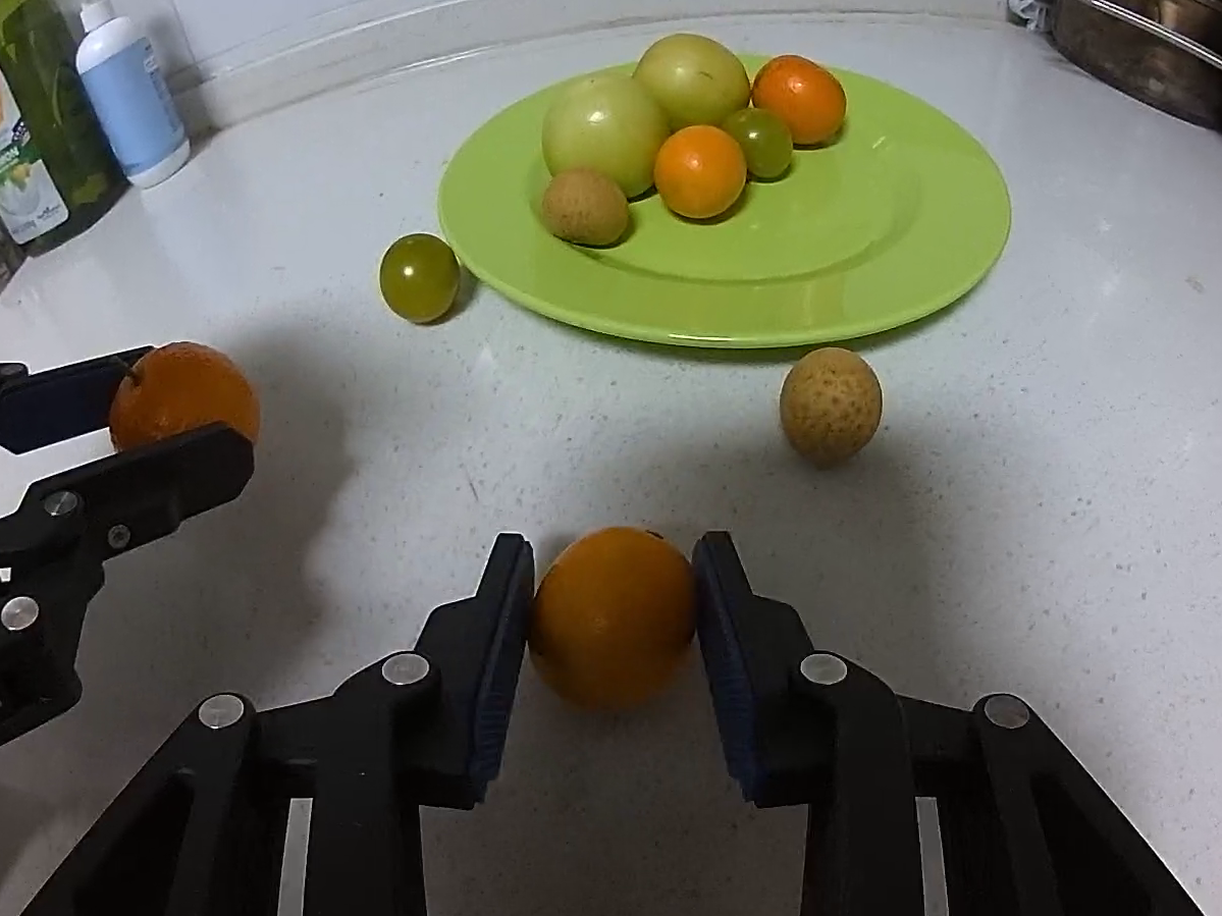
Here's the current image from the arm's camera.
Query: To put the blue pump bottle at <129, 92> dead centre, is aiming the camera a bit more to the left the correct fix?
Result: Yes
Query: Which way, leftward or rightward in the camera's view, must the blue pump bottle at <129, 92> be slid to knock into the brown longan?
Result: Rightward
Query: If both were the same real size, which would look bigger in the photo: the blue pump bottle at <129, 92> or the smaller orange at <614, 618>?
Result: The smaller orange
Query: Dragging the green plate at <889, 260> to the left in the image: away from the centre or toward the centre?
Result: Toward the centre
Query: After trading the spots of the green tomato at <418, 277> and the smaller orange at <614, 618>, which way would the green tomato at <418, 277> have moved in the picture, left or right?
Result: Right
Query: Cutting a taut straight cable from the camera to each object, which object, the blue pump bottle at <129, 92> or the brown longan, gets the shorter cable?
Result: The brown longan
